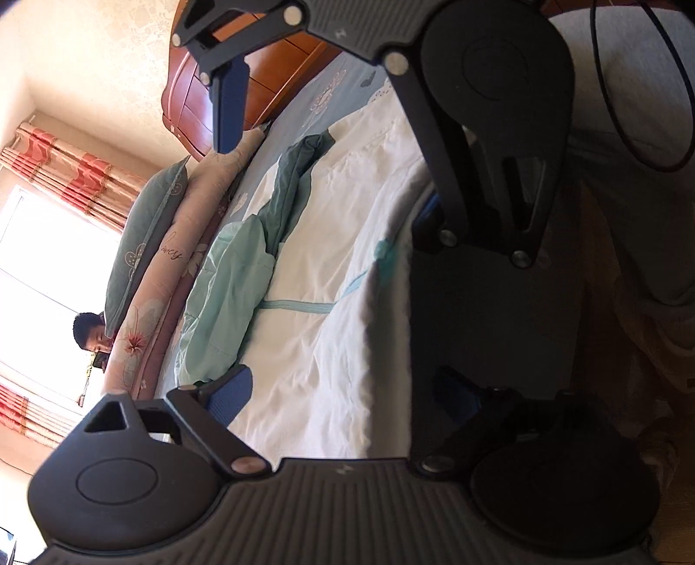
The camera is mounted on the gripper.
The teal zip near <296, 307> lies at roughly 27.2 cm from the camera.
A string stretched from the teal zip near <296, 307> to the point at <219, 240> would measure 26.0 cm.
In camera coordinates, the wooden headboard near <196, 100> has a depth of 125.2 cm.
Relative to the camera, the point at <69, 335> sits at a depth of 190.8 cm.
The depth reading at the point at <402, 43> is 6.6 cm.
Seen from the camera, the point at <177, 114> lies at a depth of 141.2 cm.
